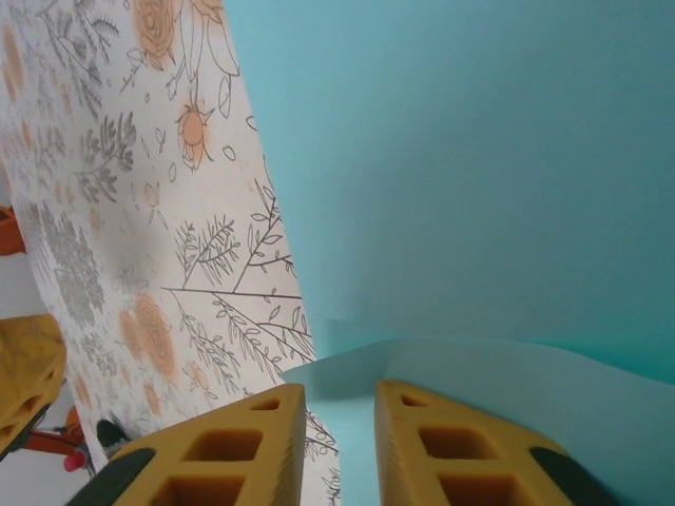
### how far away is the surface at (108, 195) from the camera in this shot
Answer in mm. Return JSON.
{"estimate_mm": 202}

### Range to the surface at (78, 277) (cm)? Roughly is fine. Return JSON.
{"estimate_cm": 30}

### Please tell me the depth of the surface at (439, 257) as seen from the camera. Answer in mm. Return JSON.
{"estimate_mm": 74}

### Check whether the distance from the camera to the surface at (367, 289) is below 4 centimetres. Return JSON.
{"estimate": false}

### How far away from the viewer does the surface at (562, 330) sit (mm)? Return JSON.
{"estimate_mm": 60}

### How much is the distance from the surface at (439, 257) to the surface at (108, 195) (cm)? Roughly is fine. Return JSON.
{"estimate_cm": 19}

